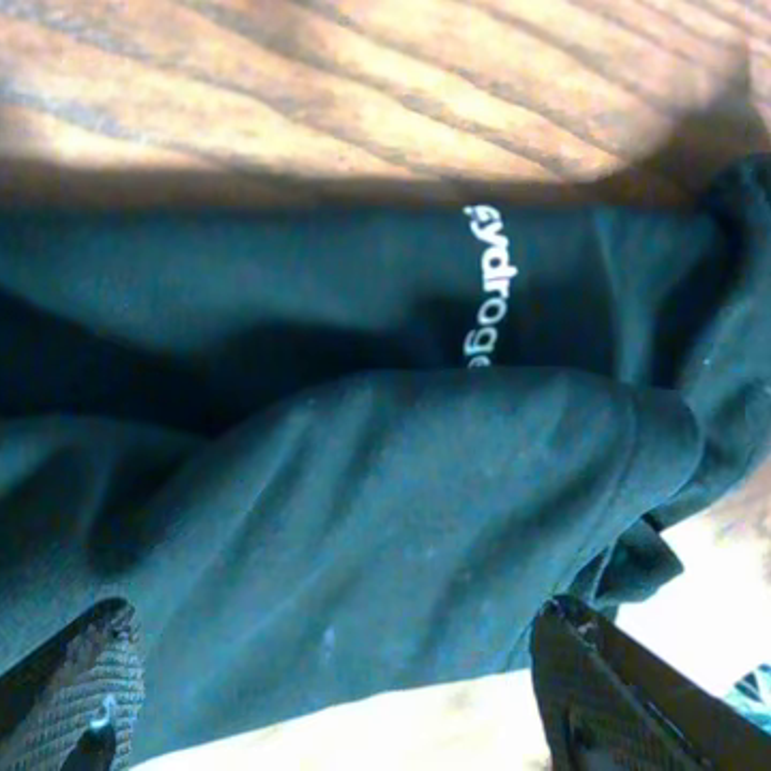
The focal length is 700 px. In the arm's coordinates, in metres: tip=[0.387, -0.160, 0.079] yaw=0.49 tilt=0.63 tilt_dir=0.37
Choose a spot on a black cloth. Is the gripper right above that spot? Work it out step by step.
Black cloth: at (13, 418)
Spot straight below the gripper: (121, 390)
Error right in the picture ≈ -0.022 m
Error up in the picture ≈ 0.001 m
Picture right, in the arm's axes = (cos(yaw), sin(yaw)) = (cos(0.49), sin(0.49)) = (0.882, 0.471)
Picture up, in the arm's axes = (-sin(yaw), cos(yaw)) = (-0.471, 0.882)
Move = error right · picture right + error up · picture up = -0.022 · (0.882, 0.471) + 0.001 · (-0.471, 0.882) = (-0.020, -0.009) m
Goal = tip + move = (0.387, -0.160) + (-0.020, -0.009) = (0.367, -0.169) m
Length of the move = √((-0.020)² + (-0.009)²) = 0.022 m
Lined up (within 0.02 m)? 0.022 ≥ 0.02, so no
